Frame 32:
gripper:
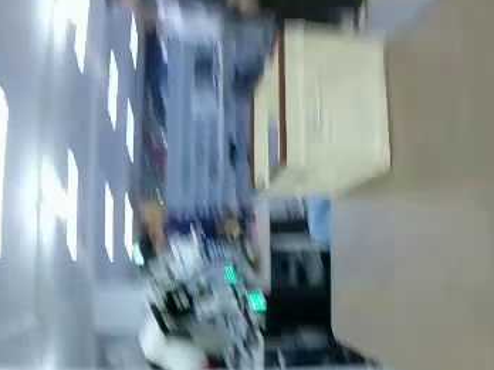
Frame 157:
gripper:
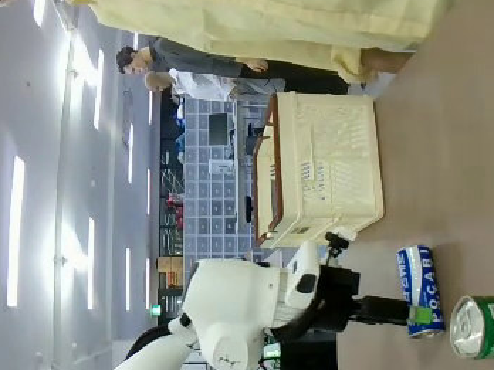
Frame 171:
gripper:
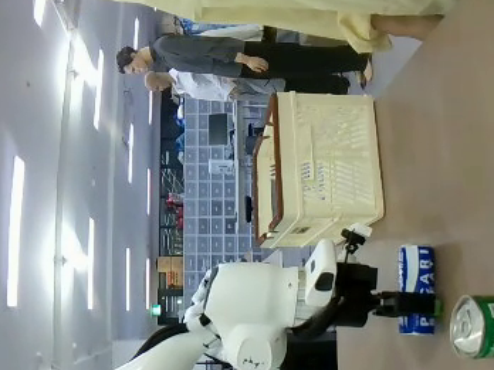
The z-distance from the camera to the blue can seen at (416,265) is 0.69 meters.
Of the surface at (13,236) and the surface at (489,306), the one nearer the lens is the surface at (489,306).
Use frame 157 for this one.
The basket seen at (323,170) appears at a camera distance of 0.90 meters.
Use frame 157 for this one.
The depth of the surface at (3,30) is 2.68 meters.
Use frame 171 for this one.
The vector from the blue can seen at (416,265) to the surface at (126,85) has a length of 4.50 meters.
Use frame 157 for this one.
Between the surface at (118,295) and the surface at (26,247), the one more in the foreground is the surface at (26,247).
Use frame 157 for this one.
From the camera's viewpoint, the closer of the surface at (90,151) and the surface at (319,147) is the surface at (319,147).
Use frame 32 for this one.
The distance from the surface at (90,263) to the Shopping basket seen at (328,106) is 3.50 meters.
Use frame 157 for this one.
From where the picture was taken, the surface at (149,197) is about 5.01 meters away.
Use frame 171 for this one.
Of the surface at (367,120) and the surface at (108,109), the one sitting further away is the surface at (108,109).
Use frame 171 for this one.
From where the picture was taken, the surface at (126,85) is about 4.84 meters away.
